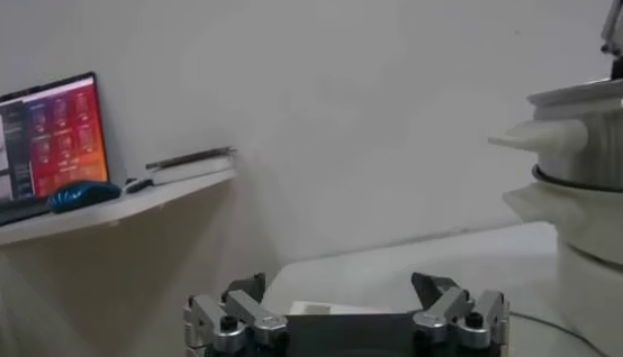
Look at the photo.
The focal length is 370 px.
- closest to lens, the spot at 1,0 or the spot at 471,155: spot at 471,155
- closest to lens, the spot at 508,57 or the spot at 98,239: spot at 508,57
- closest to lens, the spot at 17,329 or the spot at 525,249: spot at 525,249
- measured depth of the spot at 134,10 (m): 0.712
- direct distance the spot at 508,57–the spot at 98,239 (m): 0.872
